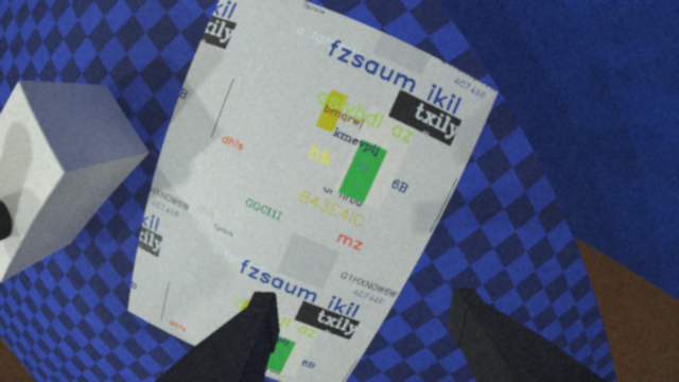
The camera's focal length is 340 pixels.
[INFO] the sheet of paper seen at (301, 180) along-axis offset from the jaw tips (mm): 110
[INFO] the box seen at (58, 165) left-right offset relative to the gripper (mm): left 160
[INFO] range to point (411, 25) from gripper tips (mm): 185
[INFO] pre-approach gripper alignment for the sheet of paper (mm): left 37, up 36
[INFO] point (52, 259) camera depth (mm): 253
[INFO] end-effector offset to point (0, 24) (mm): left 374, up 210, forward 112
